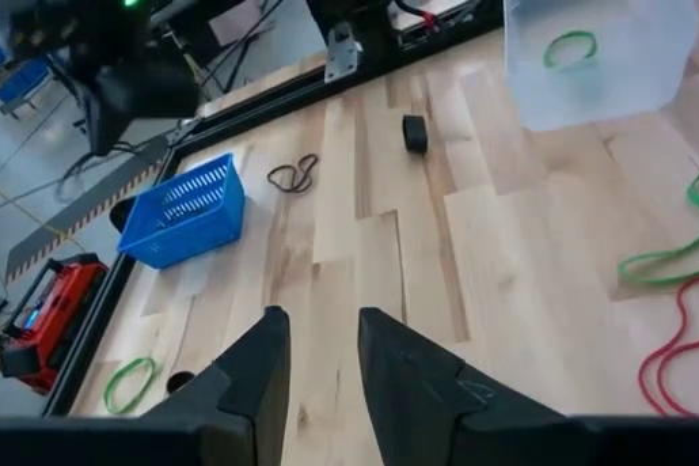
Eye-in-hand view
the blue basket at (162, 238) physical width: 0.162 meters
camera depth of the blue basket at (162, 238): 0.504 meters
